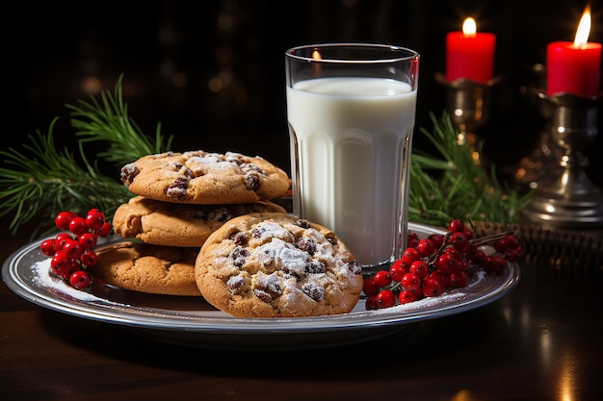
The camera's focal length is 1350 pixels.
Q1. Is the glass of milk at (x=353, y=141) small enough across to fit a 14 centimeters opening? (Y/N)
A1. Y.

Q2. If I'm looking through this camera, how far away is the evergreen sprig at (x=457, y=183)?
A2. ~88.0 centimeters.

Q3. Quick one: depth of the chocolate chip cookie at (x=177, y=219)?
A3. ~72.2 centimeters.

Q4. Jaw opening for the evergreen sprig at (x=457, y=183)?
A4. ~8.4 centimeters.

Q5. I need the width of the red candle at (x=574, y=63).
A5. ~3.7 centimeters.

